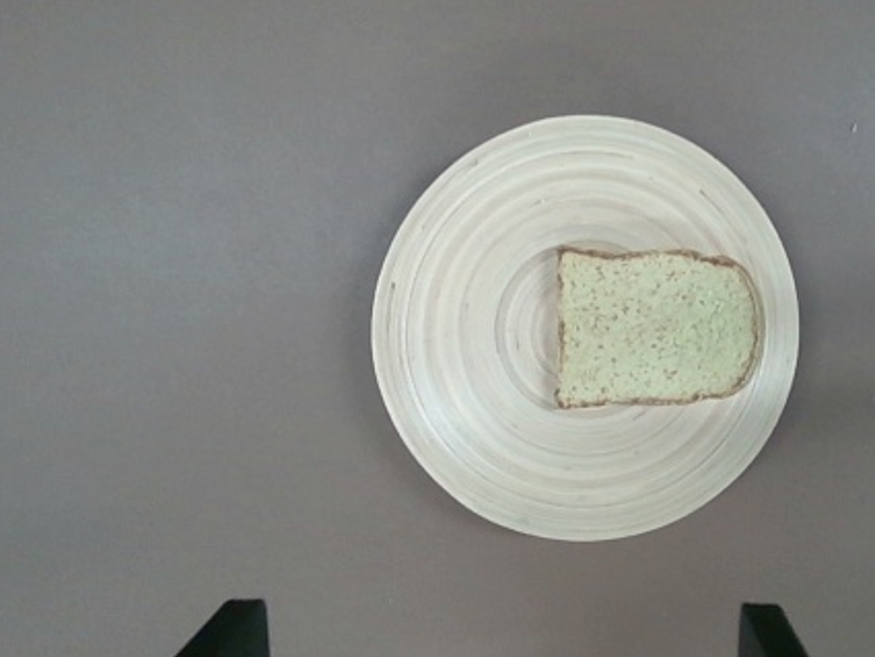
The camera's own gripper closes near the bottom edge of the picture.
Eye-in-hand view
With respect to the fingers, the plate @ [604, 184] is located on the right.
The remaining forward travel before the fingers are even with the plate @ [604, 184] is 42.2 cm.
